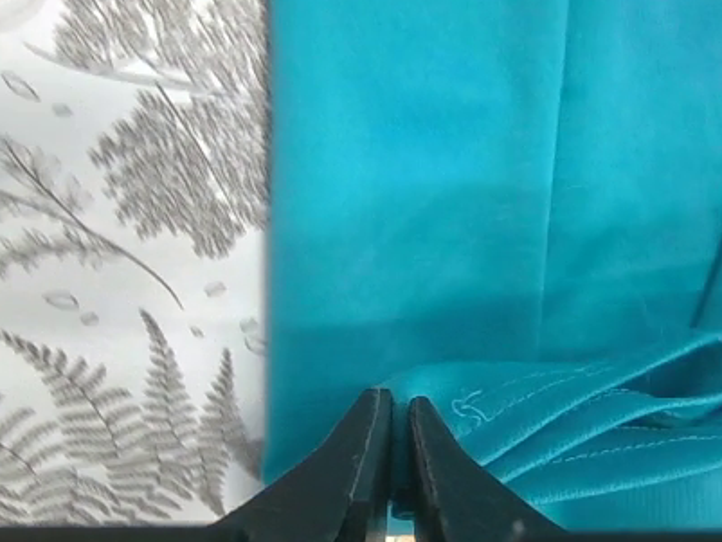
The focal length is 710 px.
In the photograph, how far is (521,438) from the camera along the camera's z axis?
0.194 m

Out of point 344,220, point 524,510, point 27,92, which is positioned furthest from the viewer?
point 344,220

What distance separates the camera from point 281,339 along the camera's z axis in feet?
0.746

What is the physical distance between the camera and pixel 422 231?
0.229 metres

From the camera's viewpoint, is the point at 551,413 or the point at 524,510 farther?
the point at 551,413

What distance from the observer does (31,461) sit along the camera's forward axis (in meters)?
0.219

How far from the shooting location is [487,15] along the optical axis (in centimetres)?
21.8

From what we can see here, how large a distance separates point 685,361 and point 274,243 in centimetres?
14.1

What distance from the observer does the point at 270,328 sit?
0.744 ft

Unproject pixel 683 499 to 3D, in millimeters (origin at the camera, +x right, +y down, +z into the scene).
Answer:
(102, 72, 213)

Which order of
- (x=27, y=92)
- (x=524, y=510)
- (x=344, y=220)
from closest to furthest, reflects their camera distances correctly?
(x=524, y=510) → (x=27, y=92) → (x=344, y=220)

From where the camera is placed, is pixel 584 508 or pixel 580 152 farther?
pixel 580 152

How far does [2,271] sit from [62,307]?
18mm

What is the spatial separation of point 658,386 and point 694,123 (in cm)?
9.4

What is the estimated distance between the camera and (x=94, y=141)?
0.666 feet

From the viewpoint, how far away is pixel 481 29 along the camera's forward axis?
21.9 centimetres

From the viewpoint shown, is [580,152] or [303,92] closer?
[303,92]

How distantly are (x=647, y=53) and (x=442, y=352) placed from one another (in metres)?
0.122

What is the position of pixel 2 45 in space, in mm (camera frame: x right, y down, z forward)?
(-93, -58, 192)

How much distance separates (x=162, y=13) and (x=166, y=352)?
98mm

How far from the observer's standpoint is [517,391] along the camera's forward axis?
0.670ft

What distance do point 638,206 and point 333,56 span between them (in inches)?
4.68

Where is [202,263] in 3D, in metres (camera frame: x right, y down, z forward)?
(-0.048, -0.002, 0.218)
